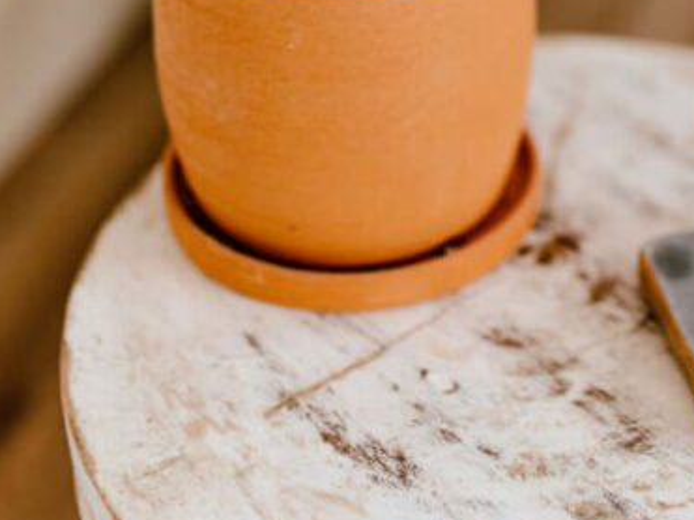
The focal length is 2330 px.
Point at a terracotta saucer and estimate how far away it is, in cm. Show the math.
Location: (354, 279)
Endpoints: (189, 257), (519, 242)
Apparent size = √((519 - 189)² + (257 - 242)²) = 330 px
True size ≈ 10.1 cm
Distance = focal length · true size / apparent size = 2330 · 10.1 / 330 = 71.3 cm
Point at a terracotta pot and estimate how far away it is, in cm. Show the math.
Location: (345, 100)
Endpoints: (163, 96), (524, 103)
Apparent size = √((524 - 163)² + (103 - 96)²) = 361 px
True size ≈ 10.6 cm
Distance = focal length · true size / apparent size = 2330 · 10.6 / 361 = 68.4 cm
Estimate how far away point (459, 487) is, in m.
0.65
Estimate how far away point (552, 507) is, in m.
0.64
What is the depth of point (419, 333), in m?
0.70
